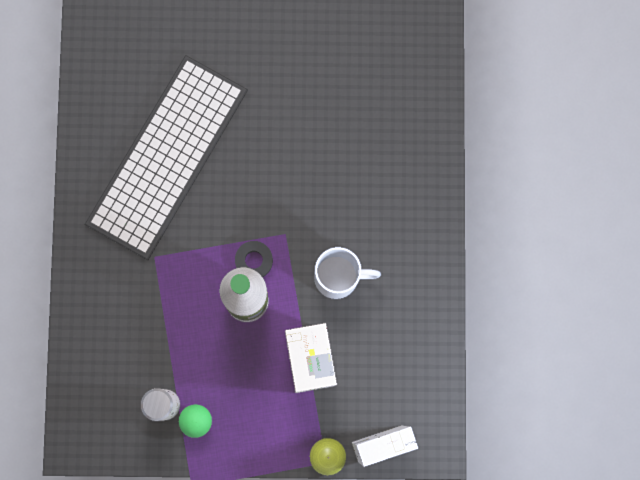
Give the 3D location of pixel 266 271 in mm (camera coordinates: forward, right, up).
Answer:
(2142, -95, -56)

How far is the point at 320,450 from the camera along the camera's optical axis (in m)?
2.068

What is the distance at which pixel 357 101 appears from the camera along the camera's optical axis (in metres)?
2.209

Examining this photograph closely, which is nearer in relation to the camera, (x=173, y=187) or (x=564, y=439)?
(x=173, y=187)

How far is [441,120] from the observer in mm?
2208

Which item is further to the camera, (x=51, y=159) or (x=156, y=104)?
(x=51, y=159)

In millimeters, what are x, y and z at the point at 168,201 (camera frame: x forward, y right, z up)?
(2159, -270, 69)

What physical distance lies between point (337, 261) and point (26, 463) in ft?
3.626

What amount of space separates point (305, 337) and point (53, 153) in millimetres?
1204

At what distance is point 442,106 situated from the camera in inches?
87.07

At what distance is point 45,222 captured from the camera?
2.925 meters

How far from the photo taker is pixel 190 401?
6.979 feet

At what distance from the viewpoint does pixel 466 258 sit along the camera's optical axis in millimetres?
2937

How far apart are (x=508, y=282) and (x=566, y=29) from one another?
2.145ft

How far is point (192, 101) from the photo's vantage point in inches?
86.00

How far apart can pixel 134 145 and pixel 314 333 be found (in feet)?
1.618
